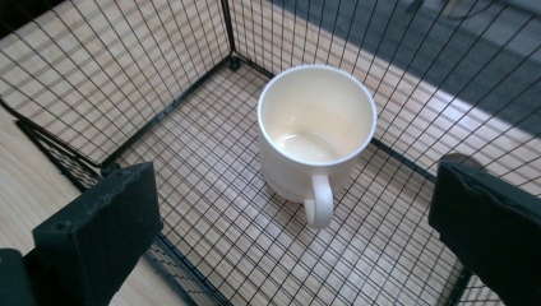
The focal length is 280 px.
**How far does the point at (165, 78) sit from the point at (144, 115) in centimetres?**
5.5

**Along the viewing direction, how far away is the point at (398, 77) in centimetres?**
31.8

**Is the distance from the camera to the point at (144, 115) smaller than the distance from the camera to the point at (508, 61)? (Y/N)**
Y

**What's the distance to the point at (165, 78) from the camera position in centimetres?**
33.3

**Which has the larger depth value, the point at (277, 86) or the point at (240, 123)?**
point at (240, 123)

**From this vantage point, how far off is the point at (378, 145) in centimetres?**
27.9

**Please compute the straight-line distance between the point at (277, 86) and the point at (378, 145). [centimetres]**
13.1

**Roughly how far is the point at (508, 61) from the point at (398, 77) in the actual scene in centimetres?**
110.5

